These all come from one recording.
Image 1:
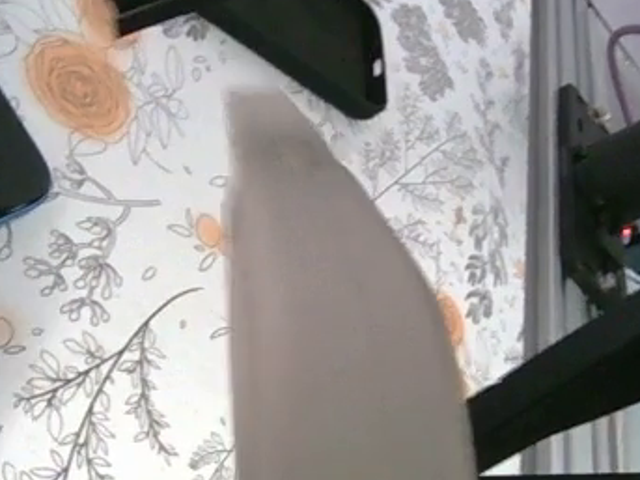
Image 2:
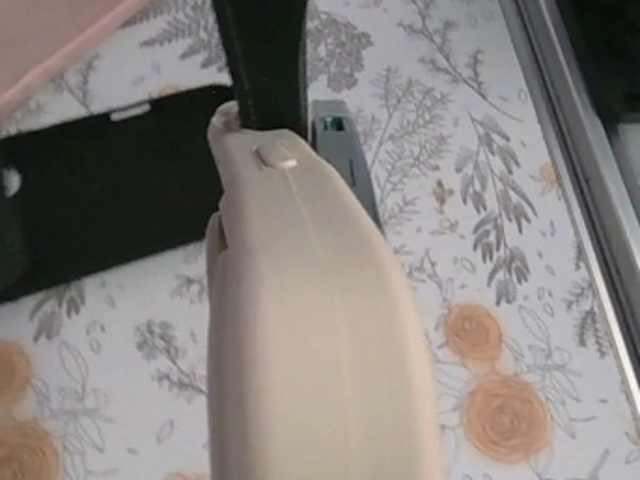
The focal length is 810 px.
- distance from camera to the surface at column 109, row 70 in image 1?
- The surface at column 109, row 70 in image 1 appears at a camera distance of 28.9 cm.
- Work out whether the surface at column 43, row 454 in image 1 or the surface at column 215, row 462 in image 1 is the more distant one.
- When the surface at column 43, row 454 in image 1 and the surface at column 215, row 462 in image 1 are compared by camera distance, the farther is the surface at column 215, row 462 in image 1.
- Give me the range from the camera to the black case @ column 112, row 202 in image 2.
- The depth of the black case @ column 112, row 202 in image 2 is 36.5 cm.
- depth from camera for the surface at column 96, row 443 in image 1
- The surface at column 96, row 443 in image 1 appears at a camera distance of 22.5 cm.
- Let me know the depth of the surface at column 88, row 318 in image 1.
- The surface at column 88, row 318 in image 1 sits 23.9 cm from the camera.
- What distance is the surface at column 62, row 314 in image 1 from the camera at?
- The surface at column 62, row 314 in image 1 sits 23.4 cm from the camera.
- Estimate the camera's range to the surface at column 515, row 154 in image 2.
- The camera is separated from the surface at column 515, row 154 in image 2 by 41.8 cm.
